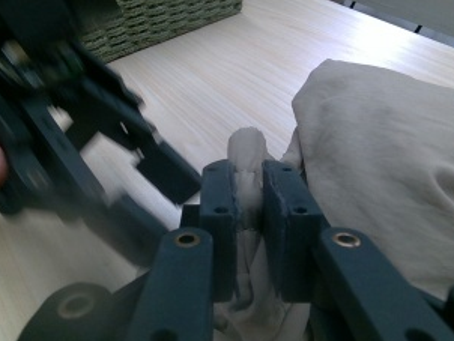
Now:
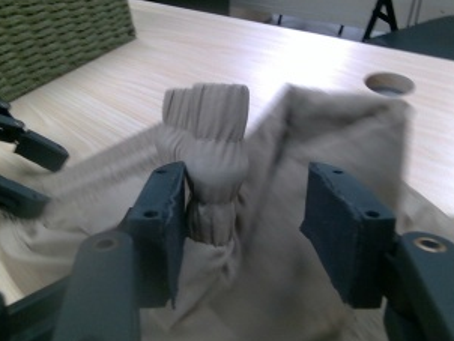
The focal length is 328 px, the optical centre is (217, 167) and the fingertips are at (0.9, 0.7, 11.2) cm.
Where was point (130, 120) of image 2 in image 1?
[242, 115]
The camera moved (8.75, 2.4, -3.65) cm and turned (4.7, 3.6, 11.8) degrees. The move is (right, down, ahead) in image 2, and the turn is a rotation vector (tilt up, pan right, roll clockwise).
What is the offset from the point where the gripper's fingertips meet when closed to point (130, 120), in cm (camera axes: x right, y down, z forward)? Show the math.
Match in image 1: (242, 115)
Lens distortion: small
Corrected for the turn = (242, 115) rotated by (-4.7, -3.6, -11.8) degrees = (213, 140)
Disparity in x = 213 - 130 = 83 px
Pixels from centre = 213 - 217 = -4 px
Depth = (focal length * move right - pixels from centre * move ahead) / disparity = (328 * 8.75 - (-4) * (-3.65)) / 83 = (2870 - 14.6) / 83 = 2855.4 / 83 = 34.4 cm
Right of the camera = (x - centre x) * depth / focal length = (130 - 217) * 34.4 / 328 = -9.1 cm
Down from the camera = (y - centre y) * depth / focal length = (120 - 167) * 34.4 / 328 = -4.9 cm
From the fingertips = (right, down, depth) - fingertips = (-9.1, -4.9, 34.4) - (0.9, 0.7, 11.2) = (-10.0, -5.6, 23.2) cm
Between the fingers? no
